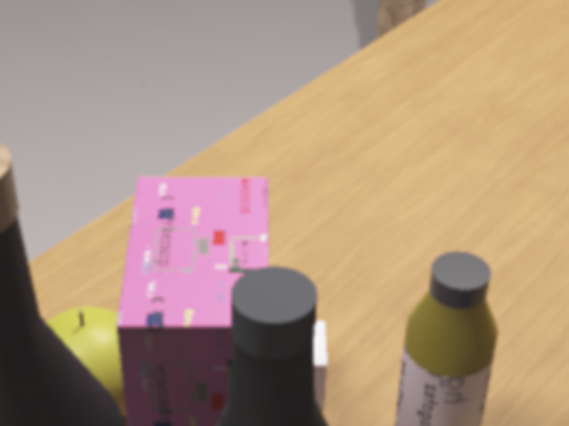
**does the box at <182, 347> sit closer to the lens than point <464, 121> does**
yes

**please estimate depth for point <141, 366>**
18.3 in

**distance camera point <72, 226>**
70.5 in

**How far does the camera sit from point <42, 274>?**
29.8 in

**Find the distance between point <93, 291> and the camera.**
29.2 in

